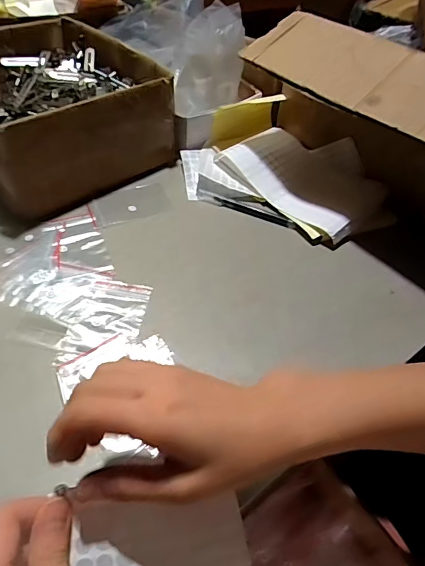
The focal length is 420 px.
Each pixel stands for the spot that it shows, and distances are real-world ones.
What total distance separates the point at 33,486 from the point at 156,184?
0.391m

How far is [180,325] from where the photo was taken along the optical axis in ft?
1.422

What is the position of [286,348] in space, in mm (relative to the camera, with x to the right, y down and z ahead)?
(73, 64, 428)

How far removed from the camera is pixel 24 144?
454 mm

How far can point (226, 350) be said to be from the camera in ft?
1.367

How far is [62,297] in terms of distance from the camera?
1.457ft

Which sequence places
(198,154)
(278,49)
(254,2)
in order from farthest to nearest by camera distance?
(254,2) → (198,154) → (278,49)

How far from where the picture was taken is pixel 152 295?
457 mm

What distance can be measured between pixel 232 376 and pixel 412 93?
34.3 cm

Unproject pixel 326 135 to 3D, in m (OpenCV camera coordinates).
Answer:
(0.172, -0.224, 0.627)

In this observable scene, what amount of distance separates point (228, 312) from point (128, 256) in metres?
0.139

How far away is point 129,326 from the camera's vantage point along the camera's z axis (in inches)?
16.92

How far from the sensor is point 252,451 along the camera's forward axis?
258mm

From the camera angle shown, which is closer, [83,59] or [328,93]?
[328,93]

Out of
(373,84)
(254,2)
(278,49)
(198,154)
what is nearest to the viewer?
(373,84)

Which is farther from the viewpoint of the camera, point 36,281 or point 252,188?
point 252,188

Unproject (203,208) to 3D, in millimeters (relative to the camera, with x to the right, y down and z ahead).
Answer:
(-12, -98, 551)

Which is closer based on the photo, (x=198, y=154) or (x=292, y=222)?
(x=292, y=222)

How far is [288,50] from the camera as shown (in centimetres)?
51.0

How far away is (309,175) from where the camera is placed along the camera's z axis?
1.950 feet

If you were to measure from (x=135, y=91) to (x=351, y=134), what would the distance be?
0.301 meters

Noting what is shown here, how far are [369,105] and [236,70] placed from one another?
233mm

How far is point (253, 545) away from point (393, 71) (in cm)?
49.3
